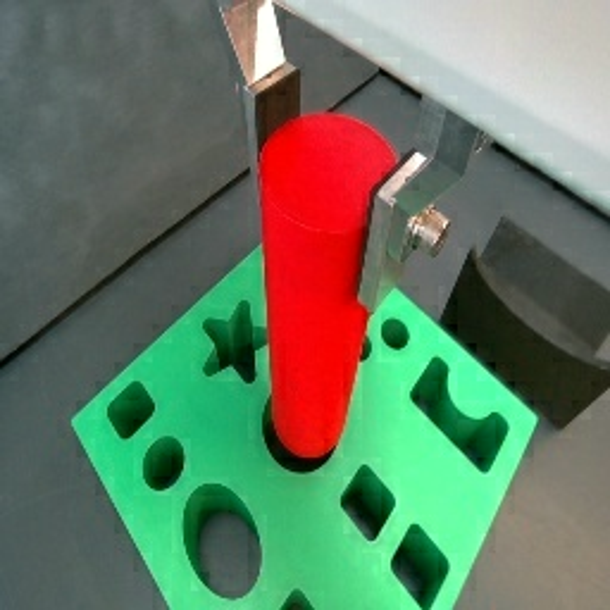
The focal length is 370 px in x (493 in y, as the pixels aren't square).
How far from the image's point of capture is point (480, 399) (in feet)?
0.857

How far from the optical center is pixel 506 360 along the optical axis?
0.313 metres

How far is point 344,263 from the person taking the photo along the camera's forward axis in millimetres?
126

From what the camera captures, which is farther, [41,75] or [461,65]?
[41,75]

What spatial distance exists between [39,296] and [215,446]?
0.692 ft

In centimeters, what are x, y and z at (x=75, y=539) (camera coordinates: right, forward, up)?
(-15.6, 25.9, -12.2)

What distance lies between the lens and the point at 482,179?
44.6 centimetres

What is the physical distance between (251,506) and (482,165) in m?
0.411

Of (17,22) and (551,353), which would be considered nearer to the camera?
(551,353)

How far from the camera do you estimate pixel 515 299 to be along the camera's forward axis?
0.359 meters

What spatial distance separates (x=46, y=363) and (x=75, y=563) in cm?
13.4

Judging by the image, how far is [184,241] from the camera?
392mm

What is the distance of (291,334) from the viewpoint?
0.512ft

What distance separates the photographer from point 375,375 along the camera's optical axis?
0.268 meters

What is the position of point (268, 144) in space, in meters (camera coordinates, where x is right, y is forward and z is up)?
(-0.011, 0.134, 0.044)

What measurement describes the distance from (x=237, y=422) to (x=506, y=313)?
8.53 inches

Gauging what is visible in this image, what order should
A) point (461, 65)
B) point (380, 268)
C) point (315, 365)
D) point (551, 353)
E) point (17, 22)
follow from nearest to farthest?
point (461, 65), point (380, 268), point (315, 365), point (551, 353), point (17, 22)

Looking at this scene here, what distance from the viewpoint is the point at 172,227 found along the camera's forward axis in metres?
0.402

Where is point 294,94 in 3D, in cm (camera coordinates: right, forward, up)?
(-0.1, 14.1, 6.1)

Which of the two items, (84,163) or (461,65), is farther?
(84,163)

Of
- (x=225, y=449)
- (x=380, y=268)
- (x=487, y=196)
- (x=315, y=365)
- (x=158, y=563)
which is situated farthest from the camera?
(x=487, y=196)

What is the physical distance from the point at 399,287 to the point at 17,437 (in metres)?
0.342

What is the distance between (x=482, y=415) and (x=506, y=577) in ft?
0.275
